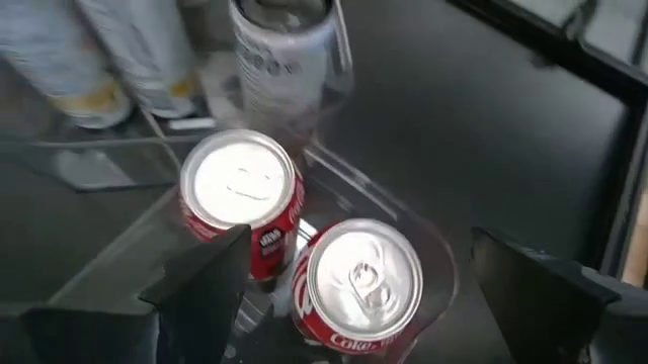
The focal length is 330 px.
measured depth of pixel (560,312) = 6.9 cm
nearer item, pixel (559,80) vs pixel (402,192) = pixel (402,192)
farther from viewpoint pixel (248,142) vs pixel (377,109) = pixel (377,109)
